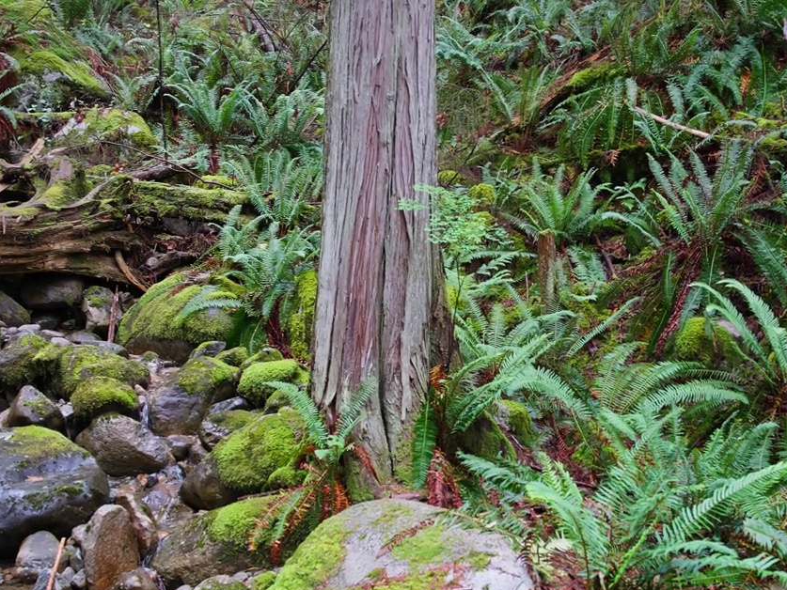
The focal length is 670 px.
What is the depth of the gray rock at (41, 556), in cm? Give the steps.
Opposite edges: (14, 577), (57, 537)
Actual size ≈ 29.0 cm
Size in the image = √((57 - 14)² + (577 - 537)²) = 59 px
Distance from the camera = focal length × actual size / size in the image = 670 × 29.0 / 59 = 329.3 cm
